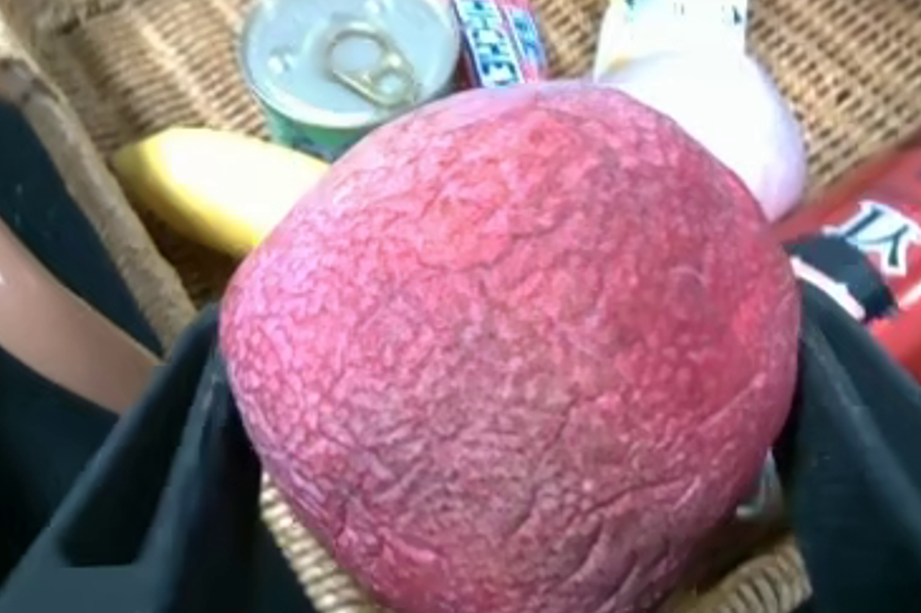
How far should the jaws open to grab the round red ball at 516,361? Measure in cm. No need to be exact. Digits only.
6
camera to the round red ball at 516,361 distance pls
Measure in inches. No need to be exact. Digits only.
3
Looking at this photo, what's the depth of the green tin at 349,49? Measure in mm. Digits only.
231
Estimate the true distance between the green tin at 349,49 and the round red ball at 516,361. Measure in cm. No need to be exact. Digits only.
18
